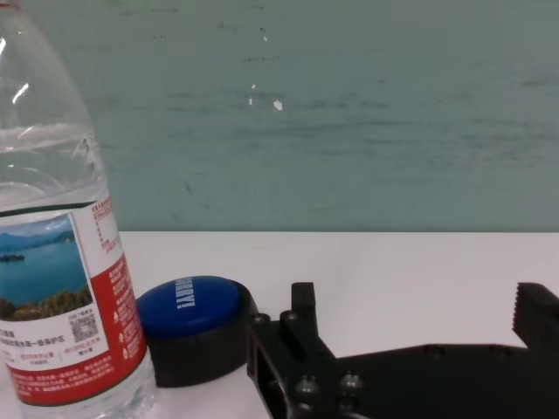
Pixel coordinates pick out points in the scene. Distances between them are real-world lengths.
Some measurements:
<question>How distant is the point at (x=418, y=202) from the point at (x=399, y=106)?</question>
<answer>0.088 metres</answer>
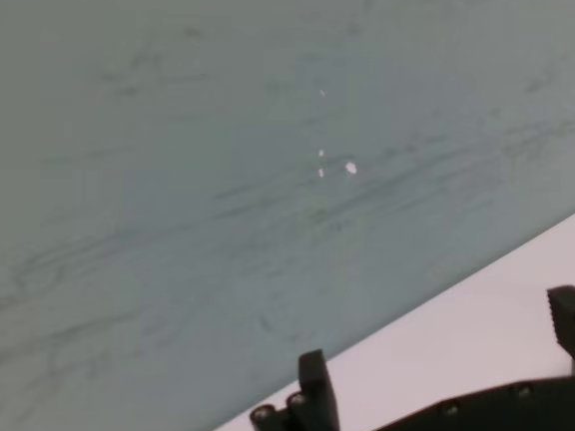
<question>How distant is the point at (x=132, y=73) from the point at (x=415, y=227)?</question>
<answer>0.243 metres</answer>
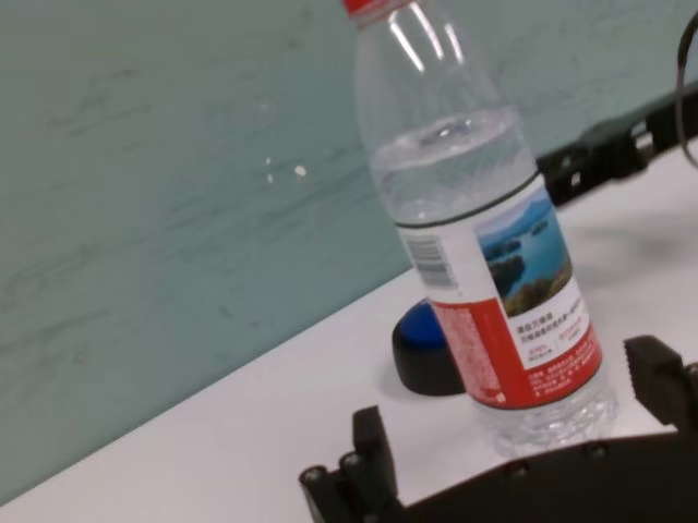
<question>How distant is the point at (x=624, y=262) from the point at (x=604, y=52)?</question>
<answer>0.294 metres</answer>
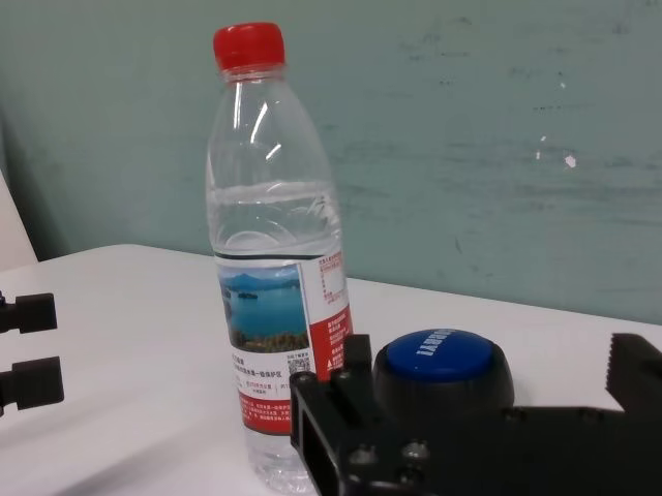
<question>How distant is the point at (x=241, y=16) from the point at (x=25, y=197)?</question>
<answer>0.758 metres</answer>
